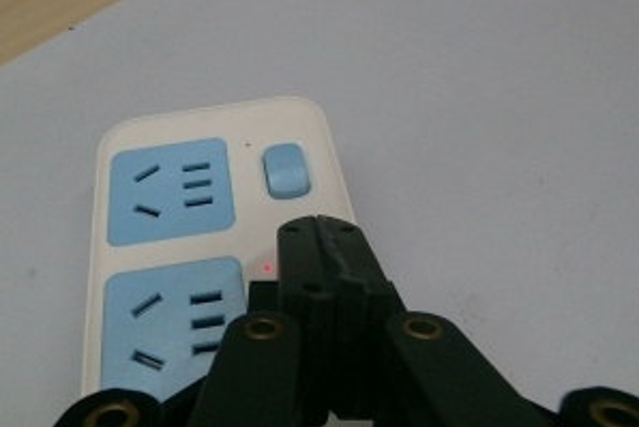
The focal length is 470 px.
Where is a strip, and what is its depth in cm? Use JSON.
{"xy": [172, 247], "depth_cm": 12.1}
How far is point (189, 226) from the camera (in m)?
0.124
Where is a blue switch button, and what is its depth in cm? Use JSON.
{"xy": [286, 168], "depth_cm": 13.0}
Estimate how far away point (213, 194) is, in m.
0.129
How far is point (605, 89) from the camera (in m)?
0.180
